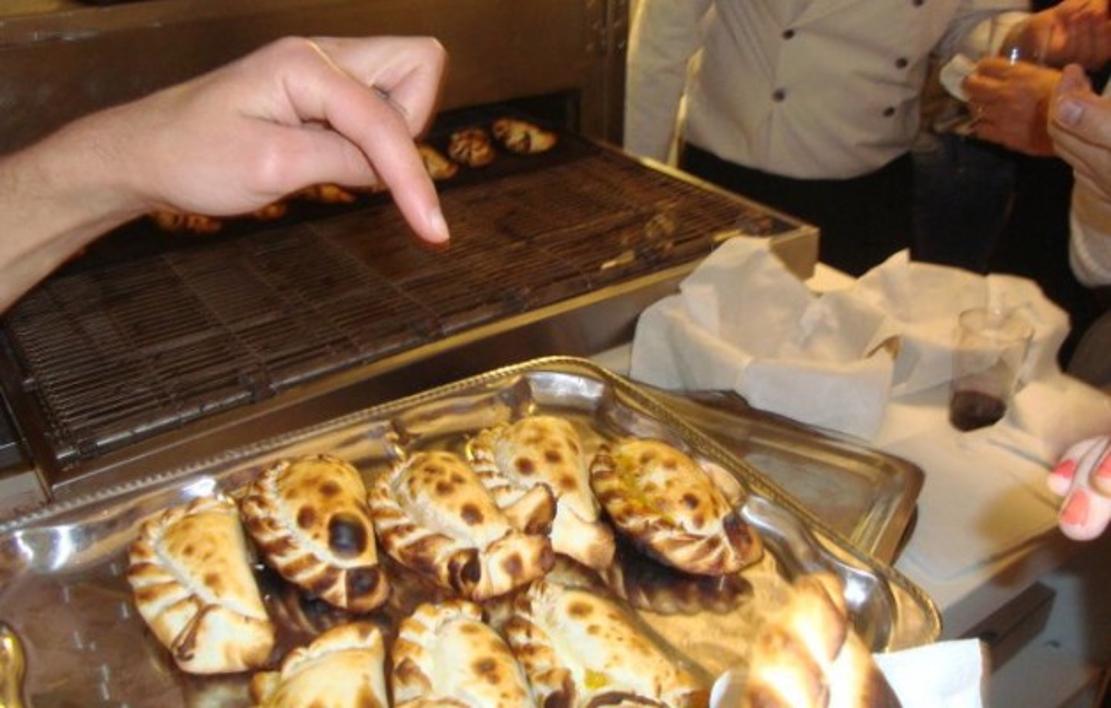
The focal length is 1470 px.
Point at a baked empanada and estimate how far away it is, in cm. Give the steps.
Location: (457, 526)
Edge pixels: (372, 484), (545, 570)
Span in the image = √((545 − 372)² + (570 − 484)²) = 193 px
Actual span ≈ 11.0 cm
Distance from the camera = focal length × actual span ÷ span in the image = 1470 × 11.0 ÷ 193 = 83.8 cm
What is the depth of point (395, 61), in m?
0.88
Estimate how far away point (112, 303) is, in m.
1.09
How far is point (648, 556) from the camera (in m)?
0.85
